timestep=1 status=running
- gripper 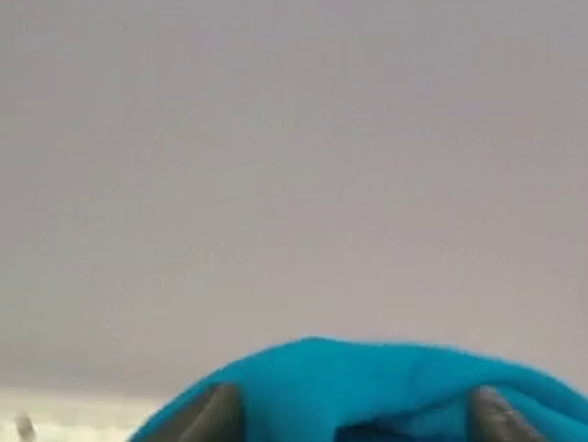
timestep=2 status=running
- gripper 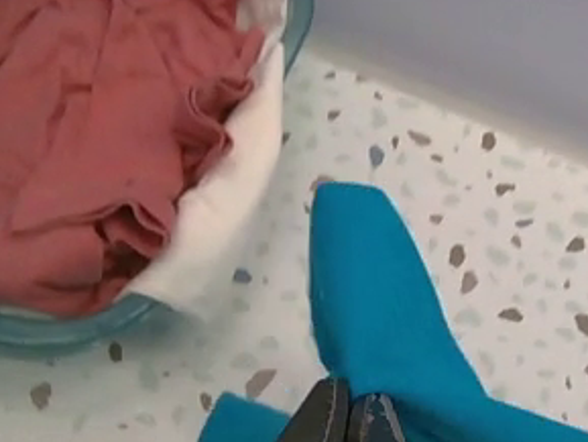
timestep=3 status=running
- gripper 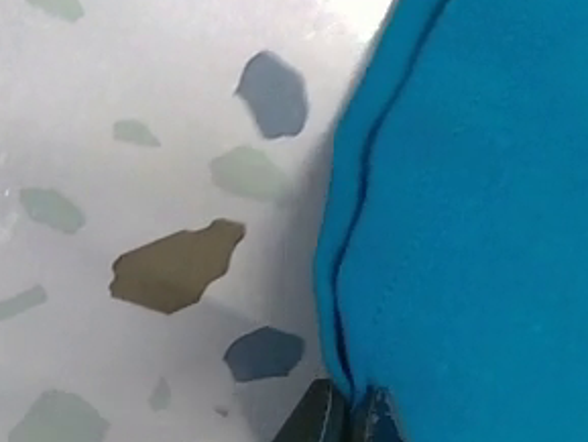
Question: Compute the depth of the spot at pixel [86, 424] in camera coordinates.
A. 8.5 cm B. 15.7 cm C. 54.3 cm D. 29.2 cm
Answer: B

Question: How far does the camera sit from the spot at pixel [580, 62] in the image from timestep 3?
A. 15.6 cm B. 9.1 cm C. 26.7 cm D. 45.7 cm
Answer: A

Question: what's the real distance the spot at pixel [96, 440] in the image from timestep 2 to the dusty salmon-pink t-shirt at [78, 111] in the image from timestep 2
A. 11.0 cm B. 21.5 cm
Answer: B

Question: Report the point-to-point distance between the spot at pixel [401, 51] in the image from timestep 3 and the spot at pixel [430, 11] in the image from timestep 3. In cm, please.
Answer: 0.9 cm

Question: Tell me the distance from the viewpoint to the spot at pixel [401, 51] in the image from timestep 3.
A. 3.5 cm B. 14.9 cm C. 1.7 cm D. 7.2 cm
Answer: B

